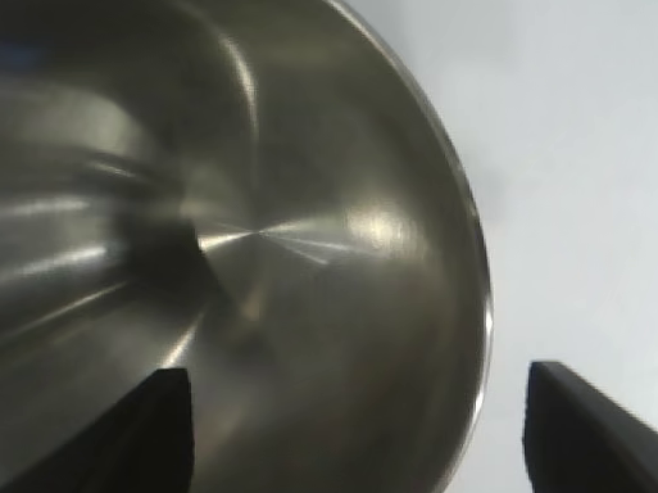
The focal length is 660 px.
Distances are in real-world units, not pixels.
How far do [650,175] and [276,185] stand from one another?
135 mm

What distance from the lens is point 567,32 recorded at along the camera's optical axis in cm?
22.5

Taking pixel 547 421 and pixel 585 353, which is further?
pixel 585 353

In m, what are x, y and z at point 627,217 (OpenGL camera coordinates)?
(0.104, 0.010, -0.227)

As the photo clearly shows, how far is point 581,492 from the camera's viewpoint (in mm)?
97

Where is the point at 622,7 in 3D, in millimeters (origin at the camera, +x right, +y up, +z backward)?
(98, 80, -219)

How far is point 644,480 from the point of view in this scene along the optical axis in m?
0.079

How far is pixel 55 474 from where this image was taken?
8.5 centimetres

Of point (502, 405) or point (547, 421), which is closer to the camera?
point (547, 421)

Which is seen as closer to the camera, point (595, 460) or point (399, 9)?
point (595, 460)

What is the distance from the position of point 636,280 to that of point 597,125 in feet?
0.183

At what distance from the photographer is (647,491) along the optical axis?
77 mm

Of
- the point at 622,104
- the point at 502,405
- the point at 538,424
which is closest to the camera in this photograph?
the point at 538,424

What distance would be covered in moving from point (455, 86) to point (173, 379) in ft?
0.539

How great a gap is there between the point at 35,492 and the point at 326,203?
0.182 metres

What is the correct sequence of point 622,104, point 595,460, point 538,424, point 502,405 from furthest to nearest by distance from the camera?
point 502,405 → point 622,104 → point 538,424 → point 595,460

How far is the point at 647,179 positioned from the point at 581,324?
0.055m

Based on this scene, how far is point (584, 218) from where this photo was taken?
0.231 metres

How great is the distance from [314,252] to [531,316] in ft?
0.279

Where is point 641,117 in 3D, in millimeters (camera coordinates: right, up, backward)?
(106, 44, -221)

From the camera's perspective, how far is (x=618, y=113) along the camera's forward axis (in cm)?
22.3

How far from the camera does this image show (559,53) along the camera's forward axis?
22.6 cm

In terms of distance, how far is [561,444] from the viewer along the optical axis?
4.06 inches
